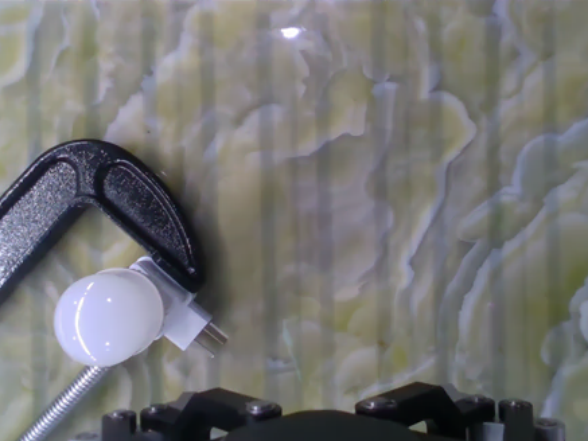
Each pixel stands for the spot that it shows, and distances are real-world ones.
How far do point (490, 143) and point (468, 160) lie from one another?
0.019 metres

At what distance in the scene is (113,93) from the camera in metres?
0.425

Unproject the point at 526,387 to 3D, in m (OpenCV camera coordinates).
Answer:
(0.162, 0.116, 0.415)

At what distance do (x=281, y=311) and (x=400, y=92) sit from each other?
17.3 centimetres

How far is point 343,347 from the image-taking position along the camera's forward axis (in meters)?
0.419

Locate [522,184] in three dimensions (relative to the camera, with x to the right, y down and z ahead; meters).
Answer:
(0.159, -0.025, 0.414)

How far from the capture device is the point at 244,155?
1.383ft

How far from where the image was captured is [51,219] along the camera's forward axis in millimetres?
412

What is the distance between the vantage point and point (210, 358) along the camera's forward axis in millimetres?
422

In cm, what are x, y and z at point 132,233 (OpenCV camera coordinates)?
(-10.6, 0.8, 40.7)

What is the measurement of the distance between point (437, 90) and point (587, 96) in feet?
0.340

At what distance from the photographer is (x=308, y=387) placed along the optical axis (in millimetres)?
420

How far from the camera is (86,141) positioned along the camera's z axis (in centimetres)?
41.0

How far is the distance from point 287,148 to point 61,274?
177 millimetres

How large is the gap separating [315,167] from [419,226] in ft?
0.272

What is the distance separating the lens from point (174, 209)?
406mm

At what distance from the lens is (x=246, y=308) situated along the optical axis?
0.422 meters

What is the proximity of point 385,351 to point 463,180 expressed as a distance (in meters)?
0.130
